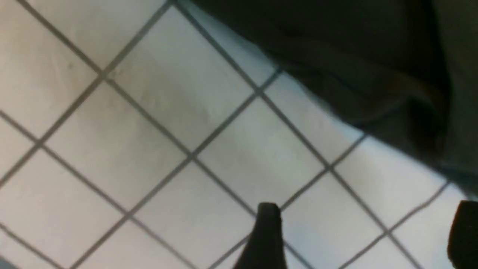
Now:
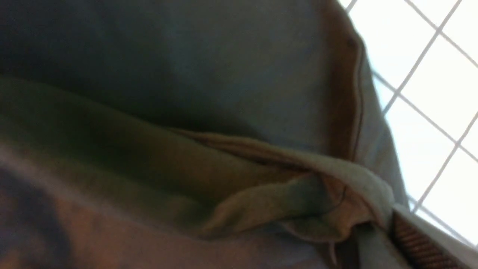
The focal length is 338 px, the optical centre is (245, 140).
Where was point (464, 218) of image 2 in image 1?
out of view
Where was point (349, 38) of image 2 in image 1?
out of view
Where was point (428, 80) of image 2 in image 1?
out of view
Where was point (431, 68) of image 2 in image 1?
out of view
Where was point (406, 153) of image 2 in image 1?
out of view
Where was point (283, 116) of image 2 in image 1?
out of view
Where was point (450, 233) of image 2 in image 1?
out of view
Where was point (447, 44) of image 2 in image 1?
out of view
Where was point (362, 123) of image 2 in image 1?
out of view
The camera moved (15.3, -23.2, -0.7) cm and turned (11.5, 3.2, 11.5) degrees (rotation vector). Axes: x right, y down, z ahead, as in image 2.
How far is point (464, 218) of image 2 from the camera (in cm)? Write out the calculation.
In image 1: out of view, so can't triangulate
Depth by eye ≈ 18.9 cm
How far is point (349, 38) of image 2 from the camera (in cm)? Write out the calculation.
In image 1: out of view, so can't triangulate
Depth by eye ≈ 16.6 cm
